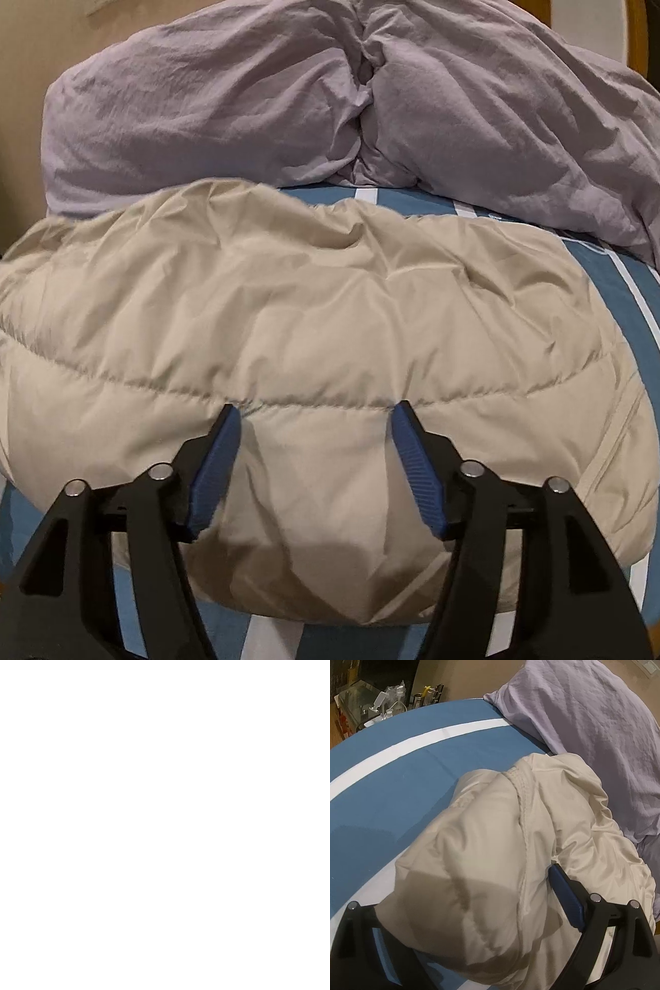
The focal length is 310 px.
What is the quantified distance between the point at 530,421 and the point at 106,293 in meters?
0.215

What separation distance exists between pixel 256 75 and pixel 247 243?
0.982ft

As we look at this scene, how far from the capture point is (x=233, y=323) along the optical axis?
0.135 m

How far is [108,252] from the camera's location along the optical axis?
0.532 ft

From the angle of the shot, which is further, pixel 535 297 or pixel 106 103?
pixel 106 103

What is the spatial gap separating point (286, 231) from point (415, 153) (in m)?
0.265

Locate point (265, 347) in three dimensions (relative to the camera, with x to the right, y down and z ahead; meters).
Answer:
(-0.027, 0.007, 0.130)

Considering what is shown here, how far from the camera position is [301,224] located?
0.177 meters

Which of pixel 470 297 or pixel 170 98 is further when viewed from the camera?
pixel 170 98

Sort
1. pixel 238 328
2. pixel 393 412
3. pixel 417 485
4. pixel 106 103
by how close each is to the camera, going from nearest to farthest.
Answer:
pixel 417 485 → pixel 393 412 → pixel 238 328 → pixel 106 103

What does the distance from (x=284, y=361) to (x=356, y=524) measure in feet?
0.227

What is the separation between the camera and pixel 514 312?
0.144m

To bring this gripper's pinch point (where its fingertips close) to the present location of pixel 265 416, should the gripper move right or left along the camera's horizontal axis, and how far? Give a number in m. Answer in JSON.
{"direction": "left", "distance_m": 0.021}

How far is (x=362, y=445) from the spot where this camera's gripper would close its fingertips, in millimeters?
26

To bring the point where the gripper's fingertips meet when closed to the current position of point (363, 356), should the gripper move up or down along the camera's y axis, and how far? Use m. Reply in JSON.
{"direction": "up", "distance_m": 0.026}

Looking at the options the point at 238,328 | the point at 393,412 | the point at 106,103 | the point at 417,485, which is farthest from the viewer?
the point at 106,103

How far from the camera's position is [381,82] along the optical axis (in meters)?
0.299

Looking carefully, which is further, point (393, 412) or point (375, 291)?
point (375, 291)

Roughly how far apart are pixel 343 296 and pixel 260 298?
0.039 m

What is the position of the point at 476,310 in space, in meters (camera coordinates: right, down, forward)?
(0.073, -0.010, 0.144)

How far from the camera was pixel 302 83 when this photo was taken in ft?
1.012

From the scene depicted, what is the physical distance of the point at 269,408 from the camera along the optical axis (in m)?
0.120

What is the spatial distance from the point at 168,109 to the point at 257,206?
1.007 feet

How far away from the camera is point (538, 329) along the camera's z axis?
139 mm

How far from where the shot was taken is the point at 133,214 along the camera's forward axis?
0.182m

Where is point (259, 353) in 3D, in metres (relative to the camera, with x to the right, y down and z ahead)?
(-0.029, 0.010, 0.128)

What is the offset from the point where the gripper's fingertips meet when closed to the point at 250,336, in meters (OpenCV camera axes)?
(-0.030, -0.033, 0.004)
